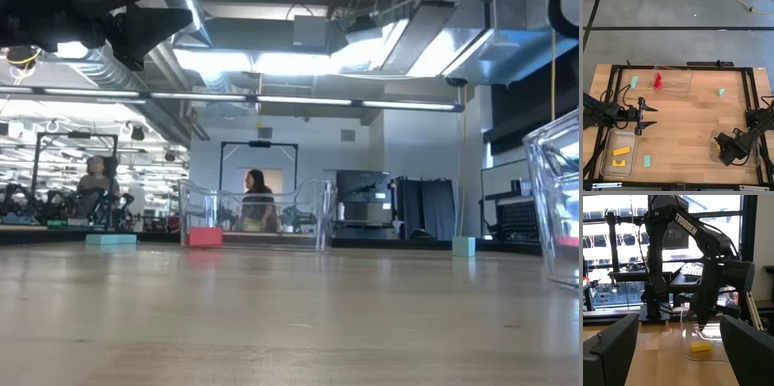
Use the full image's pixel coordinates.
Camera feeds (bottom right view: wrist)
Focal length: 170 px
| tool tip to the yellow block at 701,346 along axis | 33.2 cm |
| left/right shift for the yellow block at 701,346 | right by 10.8 cm |
